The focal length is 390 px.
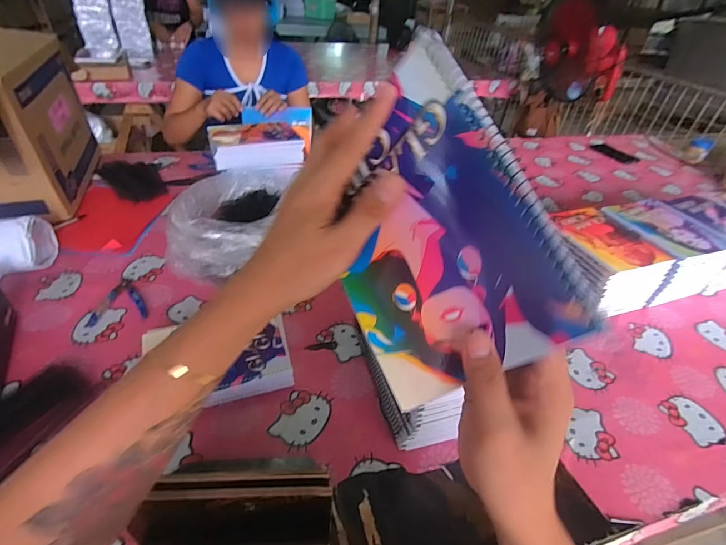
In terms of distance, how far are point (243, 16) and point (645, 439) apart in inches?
56.85

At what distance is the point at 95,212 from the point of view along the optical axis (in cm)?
91.9

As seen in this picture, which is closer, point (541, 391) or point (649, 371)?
point (541, 391)

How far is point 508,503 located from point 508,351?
0.085m

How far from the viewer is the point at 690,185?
133.3cm

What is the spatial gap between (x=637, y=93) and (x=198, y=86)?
6.385 ft

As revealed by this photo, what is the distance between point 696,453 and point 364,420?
0.477 m

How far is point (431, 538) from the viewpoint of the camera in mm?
441

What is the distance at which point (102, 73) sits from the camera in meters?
1.942

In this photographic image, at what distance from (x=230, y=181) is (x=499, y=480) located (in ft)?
2.499

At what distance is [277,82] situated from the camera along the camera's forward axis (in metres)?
1.379

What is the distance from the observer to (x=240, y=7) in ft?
3.914

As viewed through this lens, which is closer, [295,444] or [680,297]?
[295,444]

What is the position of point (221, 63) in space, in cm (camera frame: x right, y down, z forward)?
(-46.2, -68.3, 127.8)

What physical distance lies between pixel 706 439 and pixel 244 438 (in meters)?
0.661

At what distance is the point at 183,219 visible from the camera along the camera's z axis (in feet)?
2.264

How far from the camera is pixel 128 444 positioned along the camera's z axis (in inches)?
9.40

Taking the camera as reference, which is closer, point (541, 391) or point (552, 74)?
point (541, 391)

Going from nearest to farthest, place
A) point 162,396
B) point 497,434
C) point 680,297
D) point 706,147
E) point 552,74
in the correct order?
point 497,434
point 162,396
point 680,297
point 706,147
point 552,74

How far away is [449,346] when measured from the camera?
0.831ft

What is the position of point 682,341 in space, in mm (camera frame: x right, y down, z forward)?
(594, 129, 728)

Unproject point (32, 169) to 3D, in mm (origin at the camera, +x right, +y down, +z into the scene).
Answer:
(-680, -212, 806)

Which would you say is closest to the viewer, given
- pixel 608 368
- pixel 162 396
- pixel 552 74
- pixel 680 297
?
pixel 162 396
